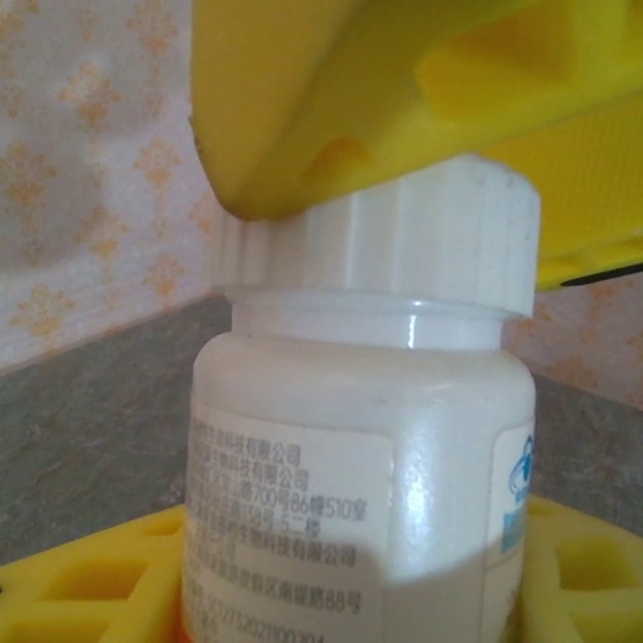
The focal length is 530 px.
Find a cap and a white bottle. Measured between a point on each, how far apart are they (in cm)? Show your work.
Cap: pixel (445, 233), depth ≈ 5.6 cm
White bottle: pixel (362, 422), depth ≈ 5.3 cm
Offset across the image ≈ 2.1 cm
Depth offset = 5.6 - 5.3 = 0.3 cm
Distance = √(offset across the image² + depth offset²) = √(2.1² + 0.3²) = 2.1 cm
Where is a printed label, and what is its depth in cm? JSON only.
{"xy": [287, 501], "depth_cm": 5.5}
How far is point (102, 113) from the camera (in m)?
0.476
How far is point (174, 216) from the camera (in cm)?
58.5
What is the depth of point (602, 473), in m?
0.413
